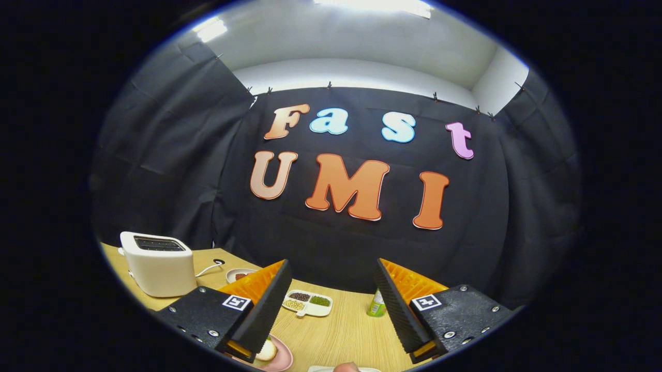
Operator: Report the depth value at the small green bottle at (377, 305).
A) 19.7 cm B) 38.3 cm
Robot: B
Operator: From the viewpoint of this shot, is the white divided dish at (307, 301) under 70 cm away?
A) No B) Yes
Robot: B
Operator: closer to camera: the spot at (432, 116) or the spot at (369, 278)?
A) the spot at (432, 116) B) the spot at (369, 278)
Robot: B
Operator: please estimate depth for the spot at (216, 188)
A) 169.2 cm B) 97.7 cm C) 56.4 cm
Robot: B
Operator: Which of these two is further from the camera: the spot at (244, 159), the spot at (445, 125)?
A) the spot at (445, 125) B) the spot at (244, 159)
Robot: B
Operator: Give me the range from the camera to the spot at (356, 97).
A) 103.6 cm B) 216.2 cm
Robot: A
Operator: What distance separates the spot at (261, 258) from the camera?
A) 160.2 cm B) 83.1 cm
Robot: B
